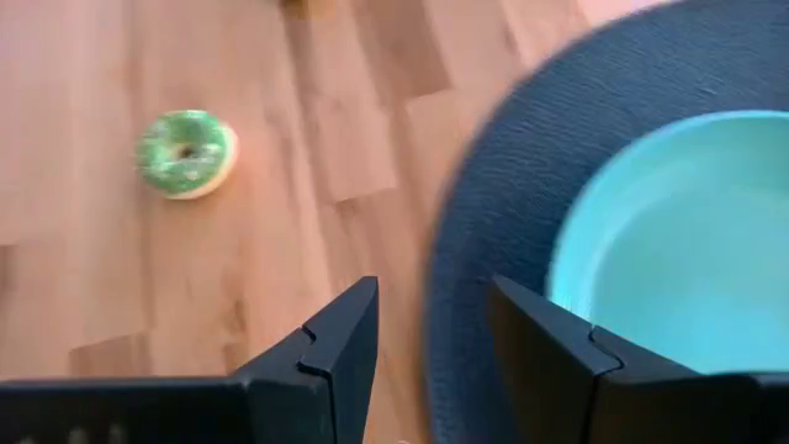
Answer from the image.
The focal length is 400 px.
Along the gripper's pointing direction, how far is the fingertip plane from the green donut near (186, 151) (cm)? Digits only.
11.5
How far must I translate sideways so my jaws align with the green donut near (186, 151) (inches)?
left by 4.9
